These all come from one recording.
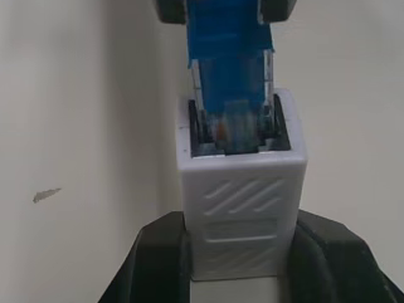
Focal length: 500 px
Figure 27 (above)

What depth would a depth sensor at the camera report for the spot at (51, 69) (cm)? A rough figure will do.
14
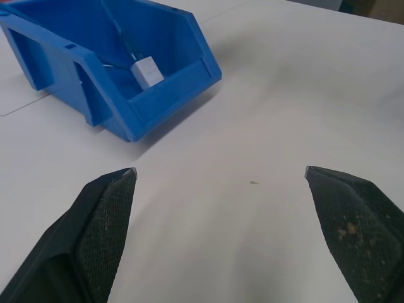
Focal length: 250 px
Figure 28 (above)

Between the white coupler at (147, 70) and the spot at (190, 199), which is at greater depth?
white coupler at (147, 70)
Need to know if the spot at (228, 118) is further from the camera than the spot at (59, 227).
yep
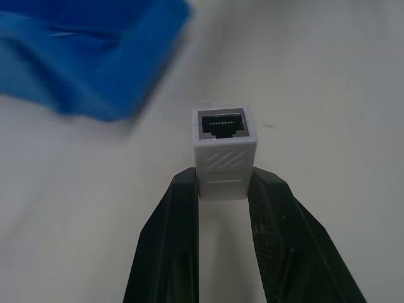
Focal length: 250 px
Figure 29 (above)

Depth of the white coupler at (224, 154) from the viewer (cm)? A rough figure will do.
8
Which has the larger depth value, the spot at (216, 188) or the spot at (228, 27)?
spot at (228, 27)
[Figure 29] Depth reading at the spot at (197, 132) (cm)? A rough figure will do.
8
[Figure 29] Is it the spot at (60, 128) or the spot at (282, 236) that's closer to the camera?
spot at (282, 236)
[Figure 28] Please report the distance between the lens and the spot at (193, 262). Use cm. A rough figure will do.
15
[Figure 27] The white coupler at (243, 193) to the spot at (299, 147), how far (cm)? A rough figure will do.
1
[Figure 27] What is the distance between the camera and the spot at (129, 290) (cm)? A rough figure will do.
7
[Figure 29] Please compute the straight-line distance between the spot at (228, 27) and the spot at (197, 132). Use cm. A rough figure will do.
19
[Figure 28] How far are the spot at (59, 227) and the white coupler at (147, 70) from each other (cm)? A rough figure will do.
21
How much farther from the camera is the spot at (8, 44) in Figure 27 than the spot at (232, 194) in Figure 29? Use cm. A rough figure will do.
6
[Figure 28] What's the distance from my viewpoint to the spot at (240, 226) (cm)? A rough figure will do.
16
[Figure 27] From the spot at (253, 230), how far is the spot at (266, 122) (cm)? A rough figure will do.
2
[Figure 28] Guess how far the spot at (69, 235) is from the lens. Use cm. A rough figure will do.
6
